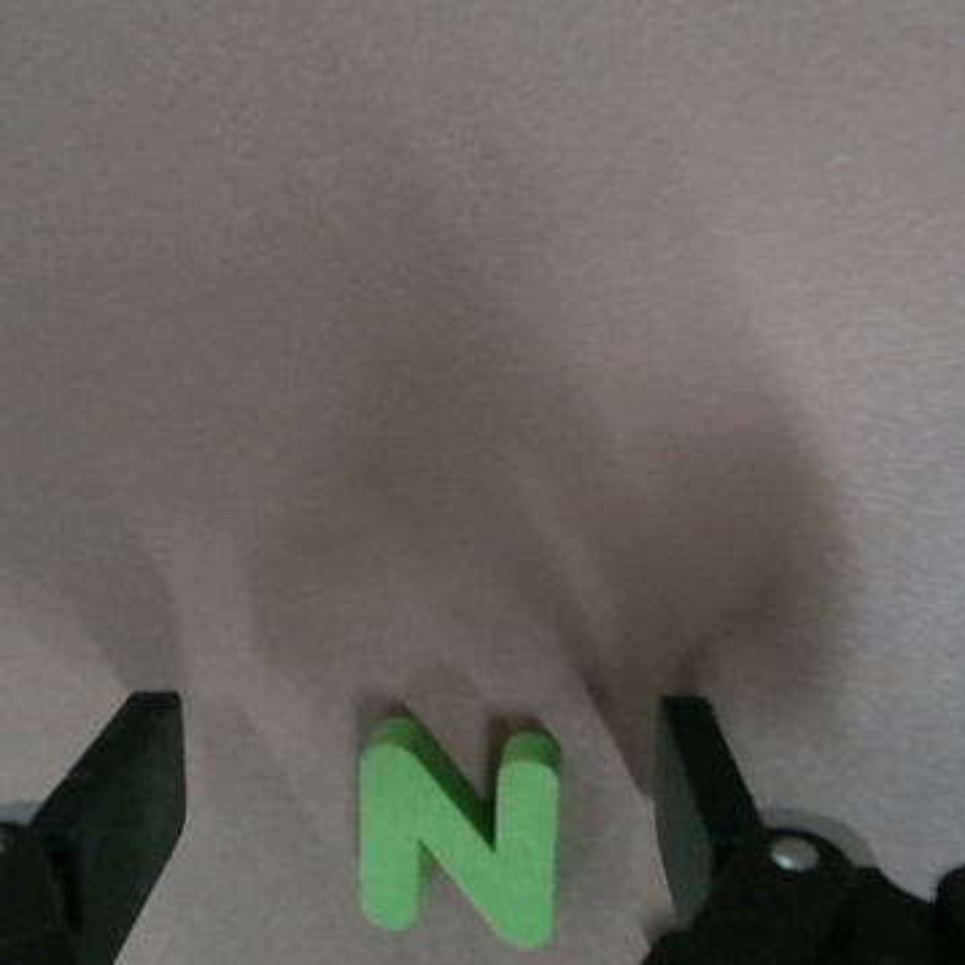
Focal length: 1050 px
fingers to the green letter near (424, 812) how far
Measure in centimeters. Number only.
0.9

